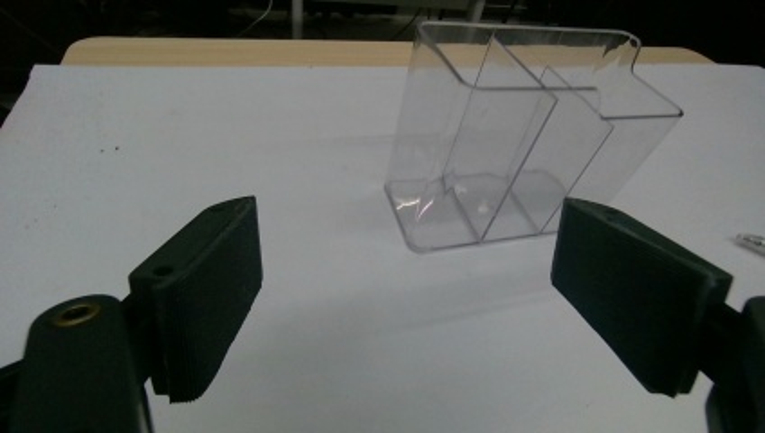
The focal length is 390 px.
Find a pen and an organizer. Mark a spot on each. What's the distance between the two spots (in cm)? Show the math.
Pen: at (749, 240), depth ≈ 26.6 cm
Organizer: at (534, 121), depth ≈ 18.0 cm
Gap in the image plane ≈ 19.1 cm
Depth gap = 26.6 - 18.0 = 8.6 cm
Total distance = sqrt(gap in the image plane^2 + depth gap^2) = sqrt(19.1^2 + 8.6^2) = 20.9 cm
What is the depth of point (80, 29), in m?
1.148
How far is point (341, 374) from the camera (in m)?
0.168
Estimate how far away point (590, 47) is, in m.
0.217
